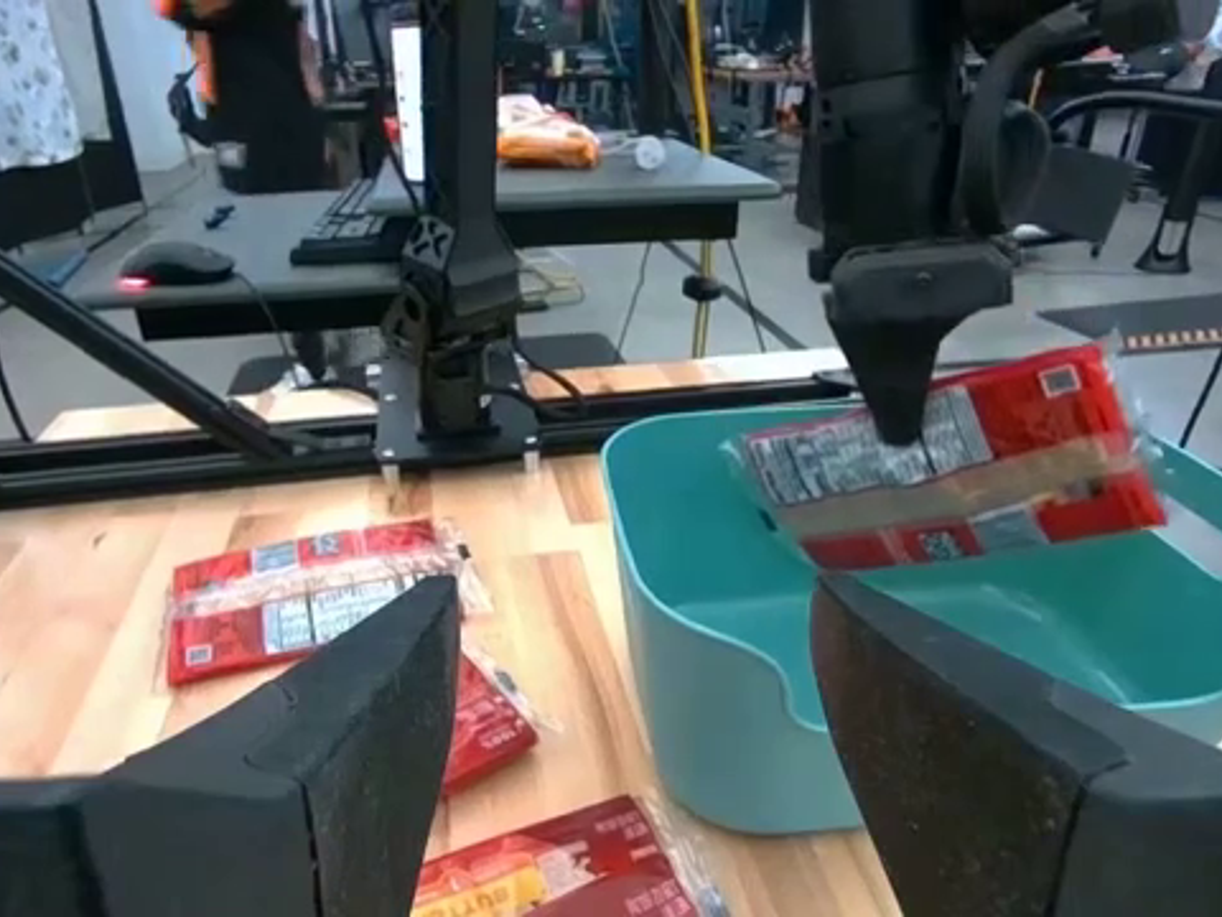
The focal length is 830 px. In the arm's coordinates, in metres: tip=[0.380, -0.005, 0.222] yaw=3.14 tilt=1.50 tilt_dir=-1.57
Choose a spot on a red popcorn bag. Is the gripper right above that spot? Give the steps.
Red popcorn bag: pixel (1022, 472)
Where the gripper would land: below the picture
Error right in the picture ≈ 0.174 m
Error up in the picture ≈ 0.208 m
Picture right, in the arm's axes = (cos(yaw), sin(yaw)) = (cos(3.14), sin(3.14)) = (-1.000, 0.002)
Picture up, in the arm's axes = (-sin(yaw), cos(yaw)) = (-0.002, -1.000)
Move = error right · picture right + error up · picture up = 0.174 · (-1.000, 0.002) + 0.208 · (-0.002, -1.000) = (-0.174, -0.208) m
Target = tip + move = (0.380, -0.005) + (-0.174, -0.208) = (0.206, -0.213) m
Length of the move = √((-0.174)² + (-0.208)²) = 0.271 m
Lined up (within 0.02 m)? 0.271 ≥ 0.02, so no
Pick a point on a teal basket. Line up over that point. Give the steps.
Teal basket: pixel (1174, 635)
Where the gripper would land: below the picture
Error right in the picture ≈ 0.273 m
Error up in the picture ≈ 0.220 m
Picture right, in the arm's axes = (cos(yaw), sin(yaw)) = (cos(3.14), sin(3.14)) = (-1.000, 0.002)
Picture up, in the arm's axes = (-sin(yaw), cos(yaw)) = (-0.002, -1.000)
Move = error right · picture right + error up · picture up = 0.273 · (-1.000, 0.002) + 0.220 · (-0.002, -1.000) = (-0.273, -0.219) m
Target = tip + move = (0.380, -0.005) + (-0.273, -0.219) = (0.107, -0.224) m
Length of the move = √((-0.273)² + (-0.219)²) = 0.350 m
Lined up before moving (within 0.02 m)? 0.350 ≥ 0.02, so no
